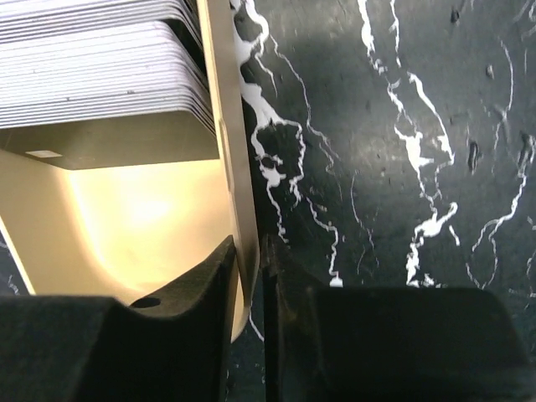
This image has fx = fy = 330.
> Along the line the hand is pointing, how far ahead of the fingertips does the cream oval-ended tray seen at <126, 180> lie?
approx. 2.9 centimetres
> Which side of the fingers is the cream oval-ended tray seen at <126, 180> on, and how far over?
6.0 centimetres to the left
